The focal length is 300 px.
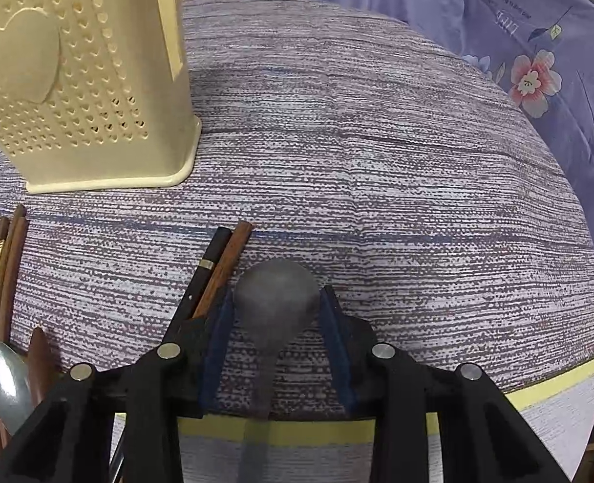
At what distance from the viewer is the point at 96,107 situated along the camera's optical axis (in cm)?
10.4

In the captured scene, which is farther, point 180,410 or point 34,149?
point 34,149

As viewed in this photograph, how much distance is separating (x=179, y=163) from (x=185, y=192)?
0.017 m

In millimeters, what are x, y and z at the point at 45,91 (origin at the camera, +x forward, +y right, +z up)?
(87, -113, 66)

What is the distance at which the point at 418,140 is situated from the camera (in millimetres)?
186

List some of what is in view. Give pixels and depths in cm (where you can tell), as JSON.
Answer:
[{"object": "dull grey spoon", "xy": [278, 295], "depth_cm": 11.7}, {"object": "brown wooden spoon", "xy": [43, 358], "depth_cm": 9.3}, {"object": "holder", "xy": [65, 65], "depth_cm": 8.0}, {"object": "floral purple cloth", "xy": [567, 75]}, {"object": "metal spoon", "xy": [5, 377]}, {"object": "brown chopstick", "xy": [220, 264], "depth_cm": 12.9}]

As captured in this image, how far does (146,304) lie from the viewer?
122 millimetres

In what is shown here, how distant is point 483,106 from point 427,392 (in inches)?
10.64

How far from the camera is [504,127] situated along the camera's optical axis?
0.210 meters

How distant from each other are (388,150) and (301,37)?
0.594ft

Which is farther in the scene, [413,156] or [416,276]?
[413,156]

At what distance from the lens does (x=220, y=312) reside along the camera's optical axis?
97mm

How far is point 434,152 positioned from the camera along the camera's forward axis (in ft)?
0.596

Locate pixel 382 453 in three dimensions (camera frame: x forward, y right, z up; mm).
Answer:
(48, 18, -43)

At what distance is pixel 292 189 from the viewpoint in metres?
0.160

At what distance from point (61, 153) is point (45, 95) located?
0.141 feet

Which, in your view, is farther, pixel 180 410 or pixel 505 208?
pixel 505 208

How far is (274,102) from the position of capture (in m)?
0.198
